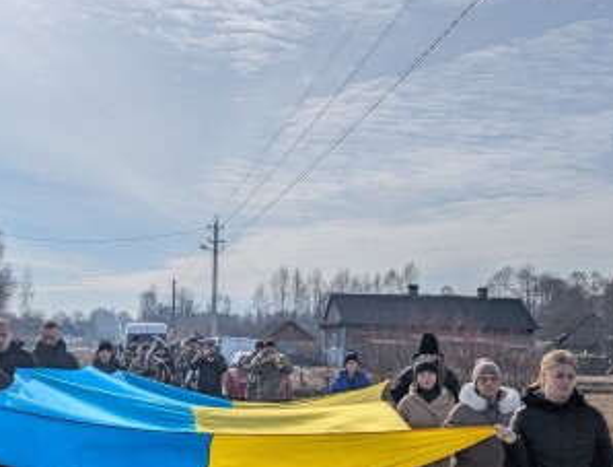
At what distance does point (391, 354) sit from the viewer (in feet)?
86.4

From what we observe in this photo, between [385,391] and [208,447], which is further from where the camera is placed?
[385,391]

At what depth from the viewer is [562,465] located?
4.93 meters

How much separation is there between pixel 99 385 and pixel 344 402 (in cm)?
312

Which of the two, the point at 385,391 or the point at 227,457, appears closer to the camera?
the point at 227,457

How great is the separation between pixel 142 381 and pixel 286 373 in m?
4.13

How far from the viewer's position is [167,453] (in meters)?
6.04

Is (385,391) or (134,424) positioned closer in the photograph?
(134,424)

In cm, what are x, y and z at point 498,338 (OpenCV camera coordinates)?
(612, 343, 2679)

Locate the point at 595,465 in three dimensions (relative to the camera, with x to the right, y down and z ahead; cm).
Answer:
(171, 139, 495)

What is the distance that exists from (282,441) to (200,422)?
6.58 feet

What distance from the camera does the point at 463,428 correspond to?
6.41 metres

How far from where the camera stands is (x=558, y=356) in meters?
5.07

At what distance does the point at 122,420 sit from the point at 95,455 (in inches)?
42.5

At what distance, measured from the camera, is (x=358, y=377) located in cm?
1180

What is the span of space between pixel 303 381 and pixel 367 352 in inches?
157

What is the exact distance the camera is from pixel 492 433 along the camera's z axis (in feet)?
20.9

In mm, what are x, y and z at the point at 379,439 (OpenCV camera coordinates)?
(555, 1580, 6238)

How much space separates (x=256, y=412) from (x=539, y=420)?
4791mm

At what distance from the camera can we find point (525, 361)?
21168 millimetres

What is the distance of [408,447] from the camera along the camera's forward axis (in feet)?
20.8
